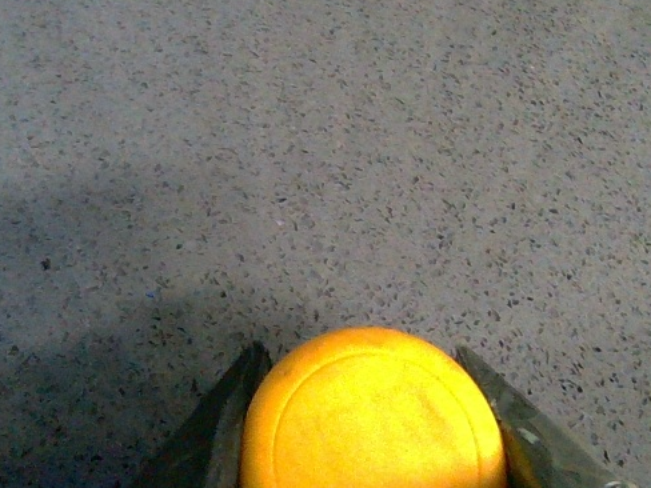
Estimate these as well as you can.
The real-world distance between pixel (46, 338) and pixel (616, 287) is approximately 17 cm.
The real-world distance between pixel (547, 235) and pixel (562, 462) is approximately 12 cm.
The real-world distance between pixel (214, 318) and pixel (648, 135) is approximately 18 cm.
Between pixel (648, 135) and pixel (46, 338), the one more in the foreground is pixel (46, 338).
The camera sees pixel (214, 318) at a depth of 15 cm.
The estimated depth of pixel (562, 462) from the camera is 7 cm.
